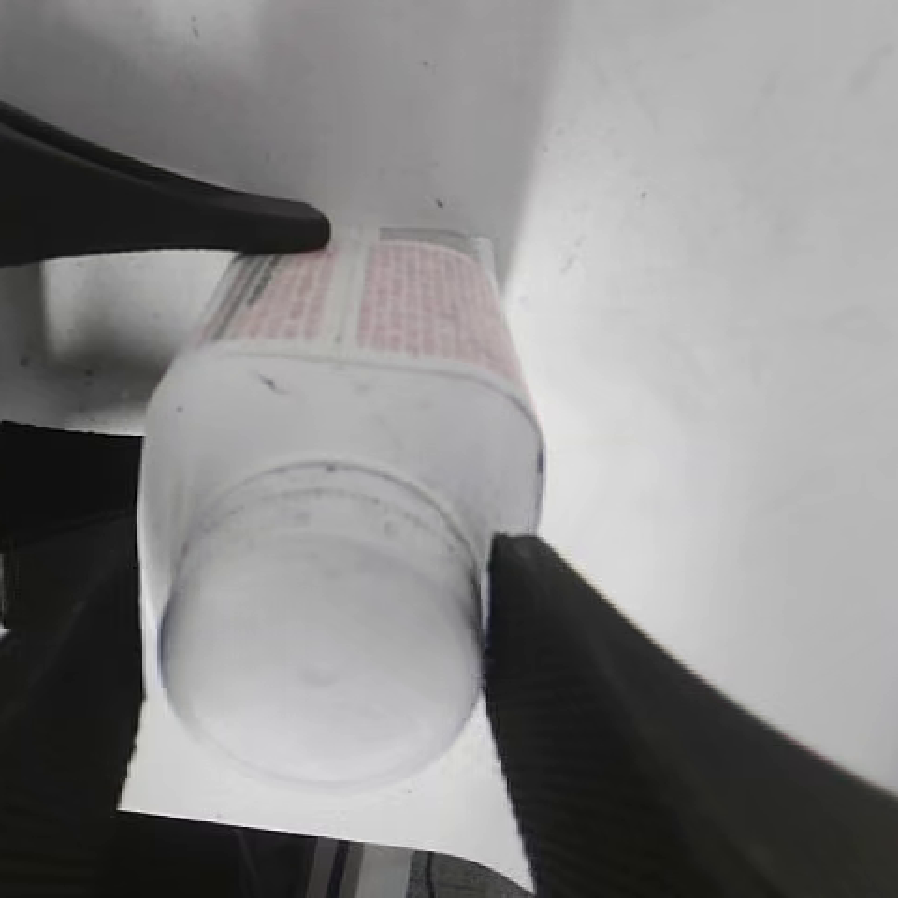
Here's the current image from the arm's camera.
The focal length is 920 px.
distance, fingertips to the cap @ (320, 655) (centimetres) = 1.7
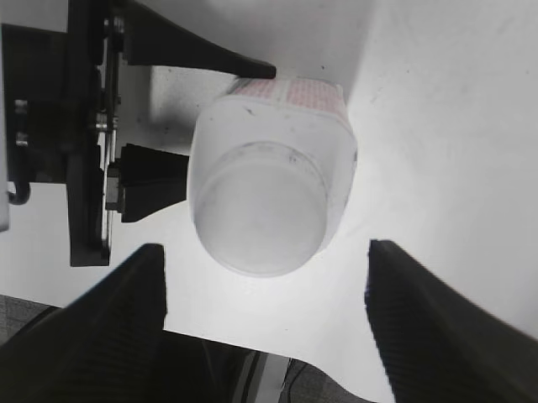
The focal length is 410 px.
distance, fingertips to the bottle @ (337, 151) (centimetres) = 4.5
